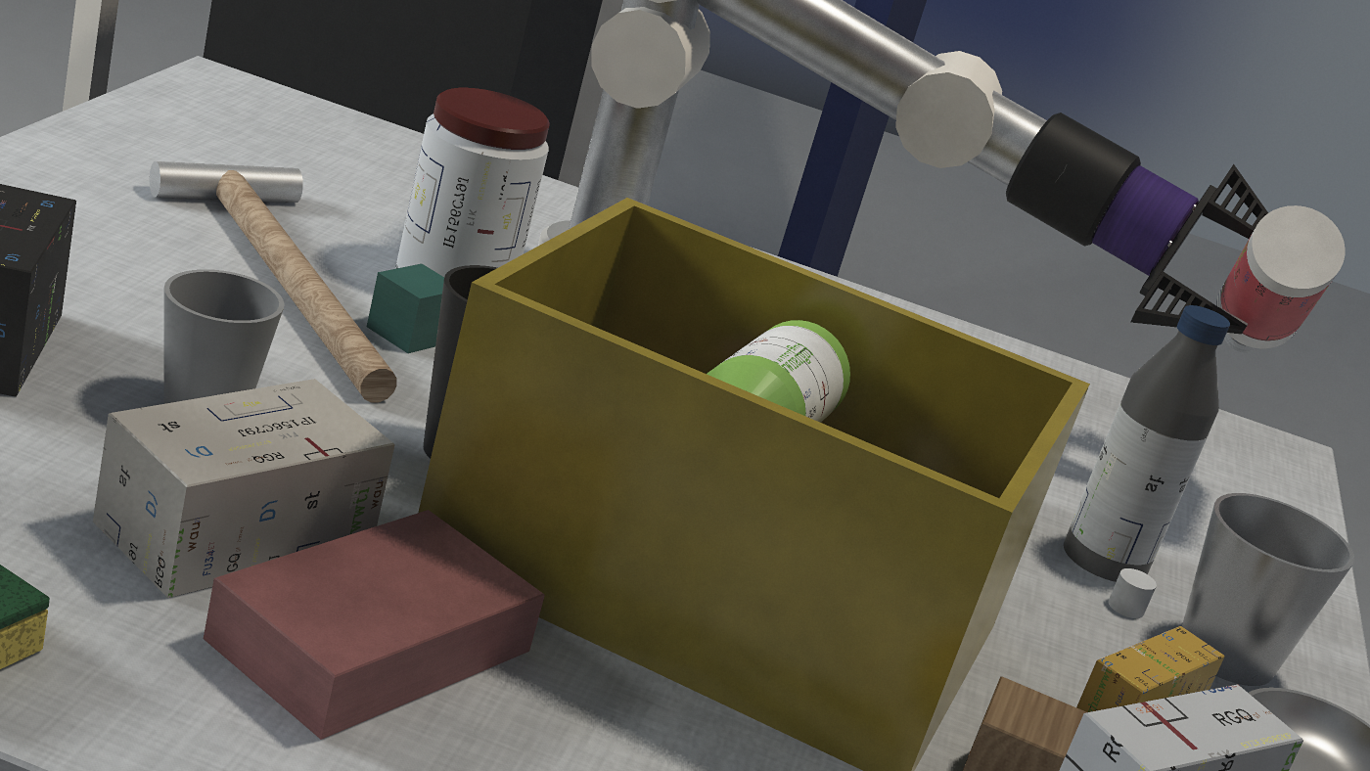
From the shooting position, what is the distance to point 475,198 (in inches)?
51.20

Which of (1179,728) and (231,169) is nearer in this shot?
(1179,728)

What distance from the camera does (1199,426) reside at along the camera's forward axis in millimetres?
1184

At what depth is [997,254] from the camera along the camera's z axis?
4784mm

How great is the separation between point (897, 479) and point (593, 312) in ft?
0.967

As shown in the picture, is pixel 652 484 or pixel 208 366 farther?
pixel 208 366

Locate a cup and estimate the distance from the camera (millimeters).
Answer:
(216,342), 1065 millimeters

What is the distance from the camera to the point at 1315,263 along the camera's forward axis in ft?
4.077

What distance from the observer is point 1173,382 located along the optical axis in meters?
1.178

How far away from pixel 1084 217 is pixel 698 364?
0.347m

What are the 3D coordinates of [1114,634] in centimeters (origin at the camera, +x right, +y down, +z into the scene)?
(26.9, 15.6, 116.6)

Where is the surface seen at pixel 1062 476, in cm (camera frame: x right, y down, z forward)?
(27.5, 6.6, 135.8)

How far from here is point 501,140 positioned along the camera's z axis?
1.287 meters

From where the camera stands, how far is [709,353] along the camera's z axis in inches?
44.91

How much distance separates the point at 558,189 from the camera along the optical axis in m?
1.615

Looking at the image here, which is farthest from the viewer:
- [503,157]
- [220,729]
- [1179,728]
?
[503,157]

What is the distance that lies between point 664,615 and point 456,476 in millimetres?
136

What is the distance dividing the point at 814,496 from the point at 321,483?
261 mm

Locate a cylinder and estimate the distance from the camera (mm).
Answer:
(1132, 593), 1184 mm
